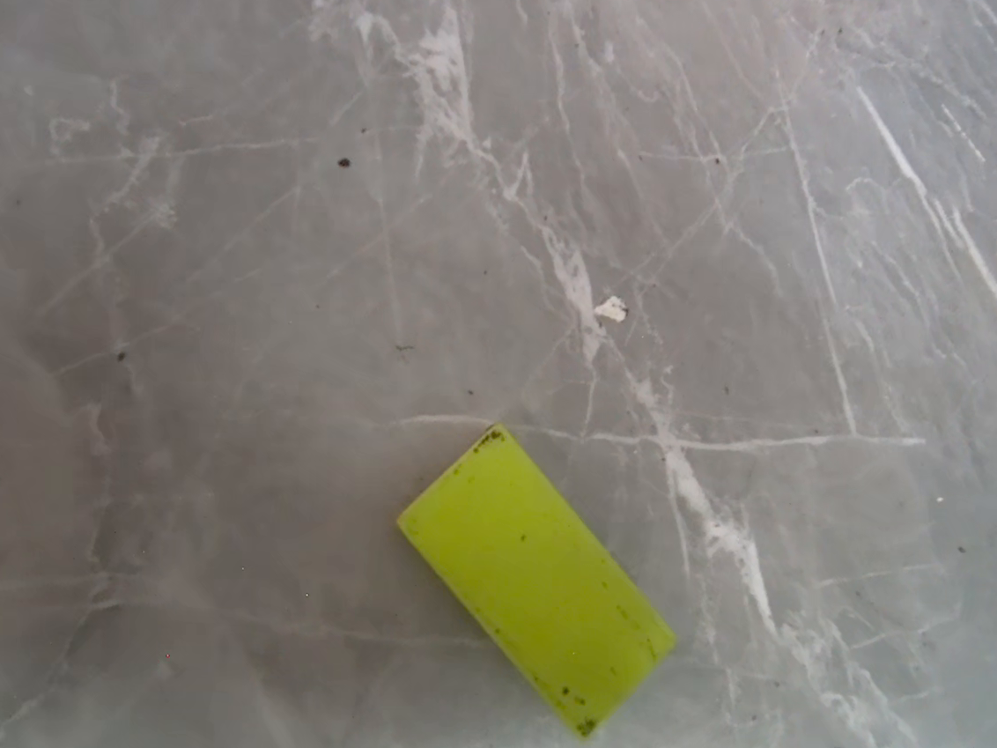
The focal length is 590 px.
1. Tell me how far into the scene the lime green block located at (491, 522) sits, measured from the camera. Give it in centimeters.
12.6
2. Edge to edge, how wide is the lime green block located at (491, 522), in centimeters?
2.9
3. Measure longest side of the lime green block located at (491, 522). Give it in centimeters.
6.0
